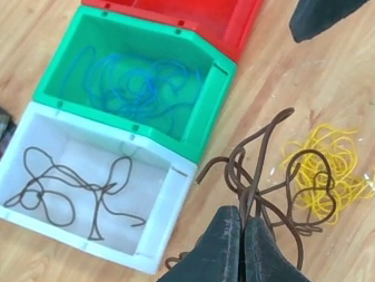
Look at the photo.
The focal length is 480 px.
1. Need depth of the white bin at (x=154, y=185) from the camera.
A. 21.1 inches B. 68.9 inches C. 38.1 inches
A
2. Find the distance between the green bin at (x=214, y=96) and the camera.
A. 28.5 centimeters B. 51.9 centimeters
B
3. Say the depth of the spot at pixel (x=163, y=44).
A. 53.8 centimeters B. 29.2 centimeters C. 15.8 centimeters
A
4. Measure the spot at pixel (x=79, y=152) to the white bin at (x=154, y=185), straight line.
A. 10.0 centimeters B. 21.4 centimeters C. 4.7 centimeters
A
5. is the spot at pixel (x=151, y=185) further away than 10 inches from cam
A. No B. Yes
B
